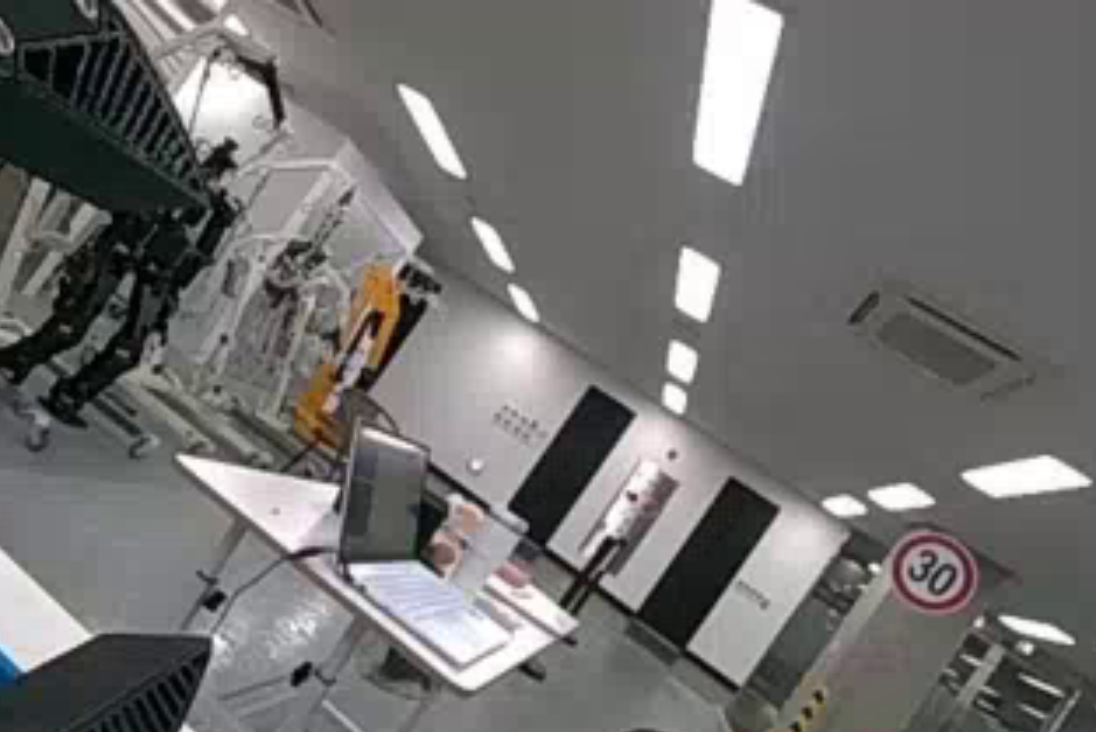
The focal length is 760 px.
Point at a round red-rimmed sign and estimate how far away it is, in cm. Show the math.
Position in the image: (933, 569)
Edge pixels: (902, 540), (964, 602)
Size in the image = sqrt((964 - 902)^2 + (602 - 540)^2) = 88 px
Real size: about 48.1 cm
Distance = focal length * real size / size in the image = 760 * 48.1 / 88 = 415.4 cm
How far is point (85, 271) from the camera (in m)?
3.043
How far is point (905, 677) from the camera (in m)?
7.051
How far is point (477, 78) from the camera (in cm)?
452.8
